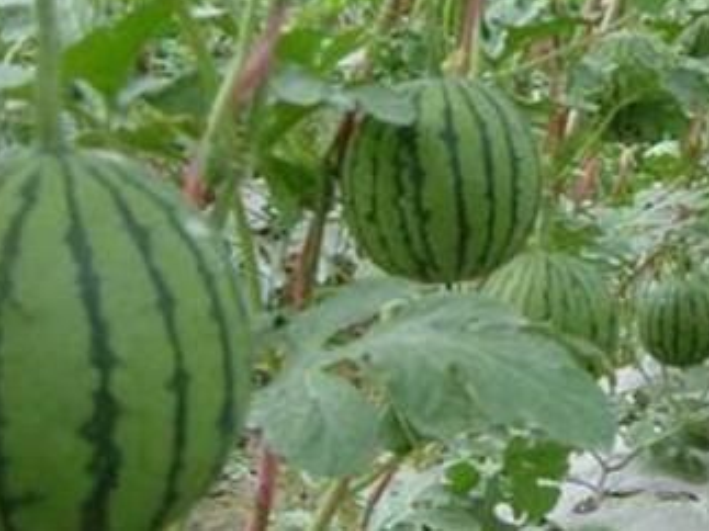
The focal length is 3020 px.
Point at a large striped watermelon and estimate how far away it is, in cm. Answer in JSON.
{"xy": [444, 183], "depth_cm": 228.7}
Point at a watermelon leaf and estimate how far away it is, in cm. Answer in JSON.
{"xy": [481, 371], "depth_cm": 168.6}
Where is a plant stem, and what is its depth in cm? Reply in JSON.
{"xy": [47, 58], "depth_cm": 157.7}
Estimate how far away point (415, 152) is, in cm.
228.8
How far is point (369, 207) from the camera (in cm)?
230.5
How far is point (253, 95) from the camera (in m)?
2.05
